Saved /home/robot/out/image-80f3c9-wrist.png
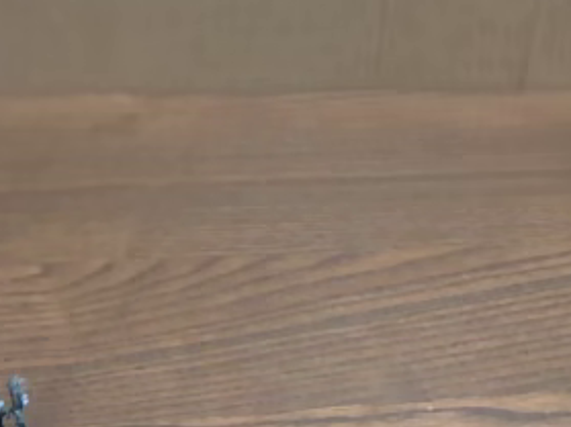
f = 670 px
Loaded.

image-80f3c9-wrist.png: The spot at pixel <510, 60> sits 62.1 centimeters from the camera.
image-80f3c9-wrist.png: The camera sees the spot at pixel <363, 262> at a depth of 39.9 centimeters.
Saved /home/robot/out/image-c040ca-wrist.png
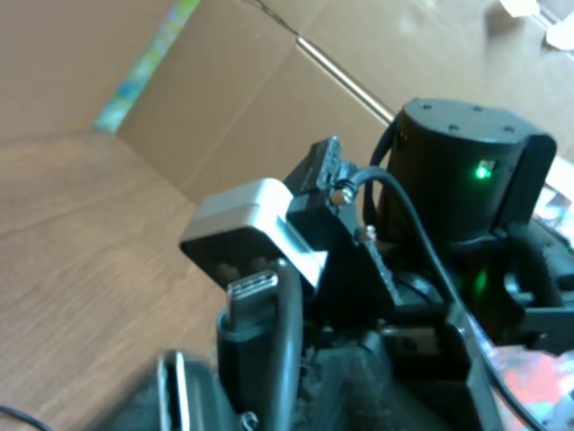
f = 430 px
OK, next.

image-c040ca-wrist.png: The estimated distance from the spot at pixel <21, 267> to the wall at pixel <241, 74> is 58.2 centimeters.
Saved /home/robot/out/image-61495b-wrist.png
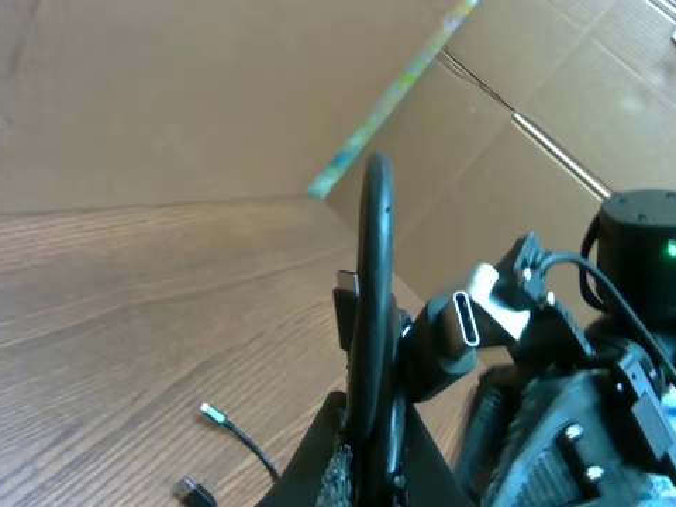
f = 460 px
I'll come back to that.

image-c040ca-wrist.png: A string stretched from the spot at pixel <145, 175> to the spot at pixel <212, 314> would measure 38.8 centimeters.
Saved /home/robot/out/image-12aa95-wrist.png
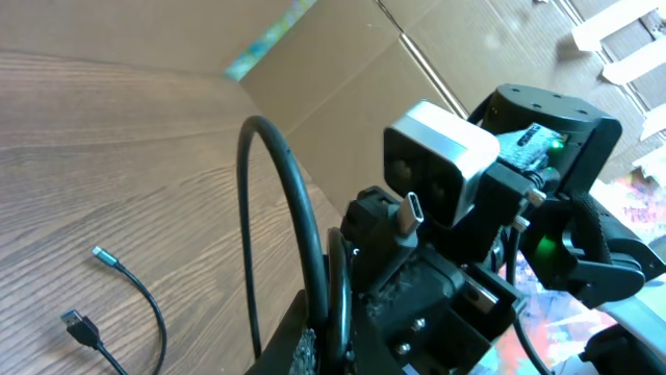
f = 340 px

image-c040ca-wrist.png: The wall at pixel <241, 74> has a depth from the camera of 91.2 centimeters.
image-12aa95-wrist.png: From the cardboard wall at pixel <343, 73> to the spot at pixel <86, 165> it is 64.5 centimeters.
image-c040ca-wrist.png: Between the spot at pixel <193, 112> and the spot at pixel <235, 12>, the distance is 22.7 centimeters.
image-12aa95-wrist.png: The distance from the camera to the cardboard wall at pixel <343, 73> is 90.9 centimeters.
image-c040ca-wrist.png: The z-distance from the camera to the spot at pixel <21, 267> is 53.1 centimeters.
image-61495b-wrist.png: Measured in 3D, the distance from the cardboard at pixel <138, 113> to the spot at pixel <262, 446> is 41.1 centimeters.
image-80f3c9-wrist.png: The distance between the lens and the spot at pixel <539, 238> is 42.1 centimeters.
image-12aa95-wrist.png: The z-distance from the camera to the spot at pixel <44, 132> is 42.8 centimeters.
